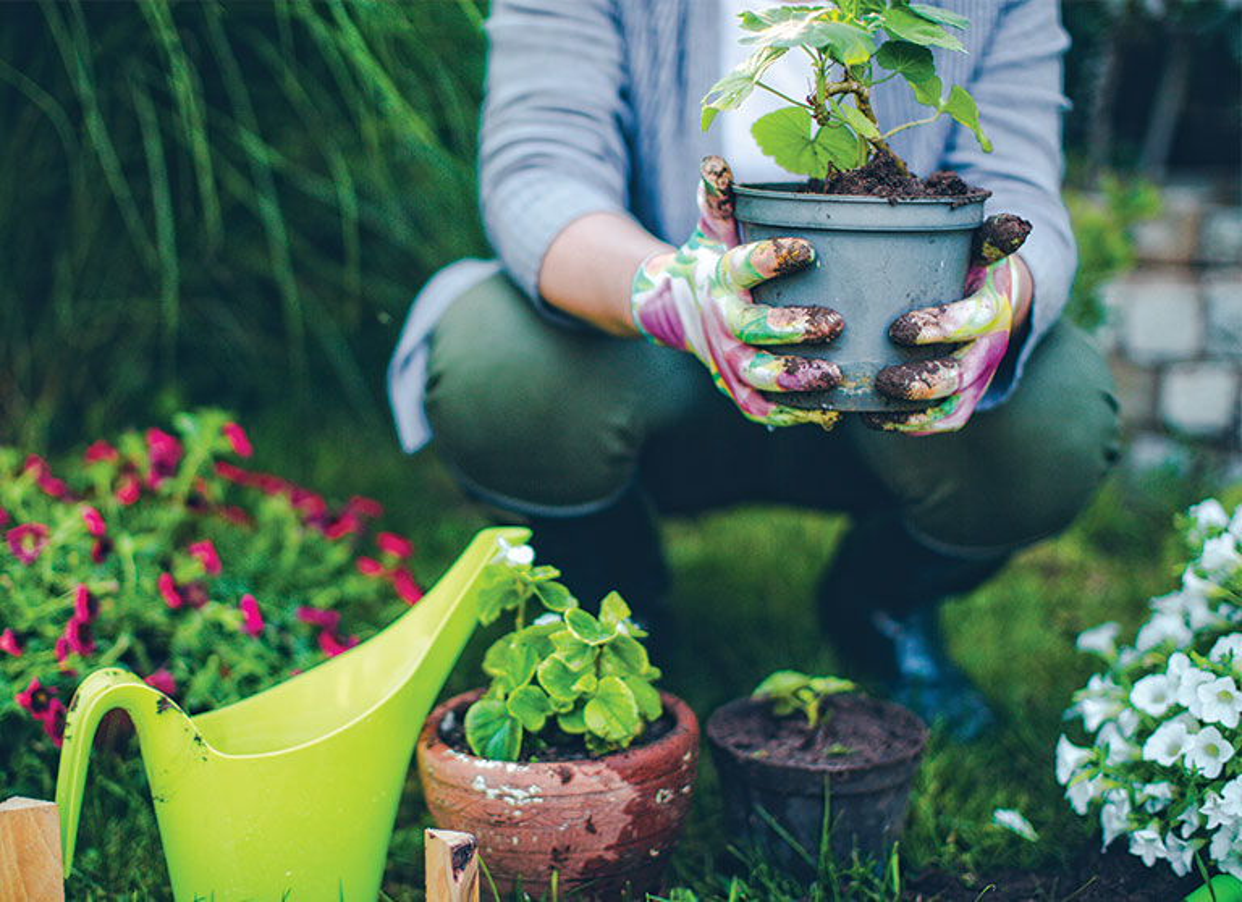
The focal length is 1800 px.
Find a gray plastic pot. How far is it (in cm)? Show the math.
Position in the image: (864, 272)
Endpoints: (828, 194), (922, 404)
Size in pixels = sqrt((922 - 828)**2 + (404 - 194)**2) = 230 px
Real size ~ 13.6 cm
Depth = focal length * real size / size in pixels = 1800 * 13.6 / 230 = 106.4 cm
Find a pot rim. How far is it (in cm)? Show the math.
Position in the image: (610, 760)
Endpoints: (419, 741), (697, 741)
Size in pixels = 697 - 419 = 278 px
Real size ~ 17.8 cm
Depth = focal length * real size / size in pixels = 1800 * 17.8 / 278 = 115.3 cm
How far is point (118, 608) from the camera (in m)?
1.344
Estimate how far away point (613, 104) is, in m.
1.379
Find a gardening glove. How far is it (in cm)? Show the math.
Position in the image: (728, 309)
Endpoints: (699, 170), (806, 422)
Size in pixels = sqrt((806 - 699)**2 + (422 - 170)**2) = 274 px
Real size ~ 16.8 cm
Depth = focal length * real size / size in pixels = 1800 * 16.8 / 274 = 110.4 cm
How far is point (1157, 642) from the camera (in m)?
1.240
